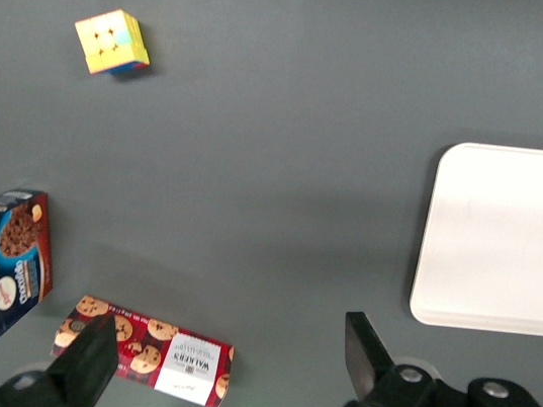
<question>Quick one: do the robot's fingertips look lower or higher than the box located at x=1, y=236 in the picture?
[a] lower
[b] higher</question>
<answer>a</answer>
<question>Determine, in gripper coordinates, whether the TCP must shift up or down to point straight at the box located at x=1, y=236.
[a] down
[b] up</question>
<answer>a</answer>
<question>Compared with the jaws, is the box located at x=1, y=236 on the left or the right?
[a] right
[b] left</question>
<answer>b</answer>
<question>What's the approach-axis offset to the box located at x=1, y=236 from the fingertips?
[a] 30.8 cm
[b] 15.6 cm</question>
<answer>a</answer>
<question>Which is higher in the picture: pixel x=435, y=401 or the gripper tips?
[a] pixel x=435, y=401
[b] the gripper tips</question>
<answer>b</answer>
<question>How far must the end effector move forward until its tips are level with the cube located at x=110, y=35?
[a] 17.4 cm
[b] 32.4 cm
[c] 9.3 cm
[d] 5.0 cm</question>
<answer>b</answer>
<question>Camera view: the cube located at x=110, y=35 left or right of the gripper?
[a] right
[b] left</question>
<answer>b</answer>
